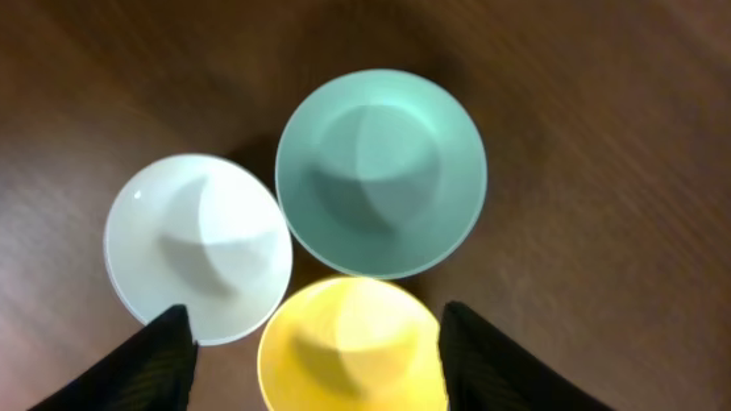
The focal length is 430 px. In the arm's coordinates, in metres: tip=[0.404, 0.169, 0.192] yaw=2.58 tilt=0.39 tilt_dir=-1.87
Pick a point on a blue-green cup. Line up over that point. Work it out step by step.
Blue-green cup: at (382, 161)
Where the gripper would land: (351, 199)
Error right in the image ≈ 0.020 m
Error up in the image ≈ 0.027 m
Image right, in the arm's axes = (cos(yaw), sin(yaw)) = (cos(2.58), sin(2.58)) = (-0.846, 0.533)
Image up, in the arm's axes = (-sin(yaw), cos(yaw)) = (-0.533, -0.846)
Move = error right * image right + error up * image up = 0.020 * (-0.846, 0.533) + 0.027 * (-0.533, -0.846) = (-0.031, -0.012) m
Target = tip + move = (0.404, 0.169) + (-0.031, -0.012) = (0.373, 0.157) m
Distance to move = sqrt((-0.031)^2 + (-0.012)^2) = 0.033 m
Already lined up (within 0.02 m)? 0.033 >= 0.02, so no
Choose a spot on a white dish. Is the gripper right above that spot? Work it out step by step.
White dish: at (198, 253)
Where the gripper would land: (351, 199)
Error right in the image ≈ -0.111 m
Error up in the image ≈ -0.041 m
Image right, in the arm's axes = (cos(yaw), sin(yaw)) = (cos(2.58), sin(2.58)) = (-0.846, 0.533)
Image up, in the arm's axes = (-sin(yaw), cos(yaw)) = (-0.533, -0.846)
Move = error right * image right + error up * image up = -0.111 * (-0.846, 0.533) + (-0.041) * (-0.533, -0.846) = (0.116, -0.024) m
Target = tip + move = (0.404, 0.169) + (0.116, -0.024) = (0.520, 0.145) m
Distance to move = sqrt(0.116^2 + (-0.024)^2) = 0.118 m
Lined up (within 0.02 m)? 0.118 >= 0.02, so no
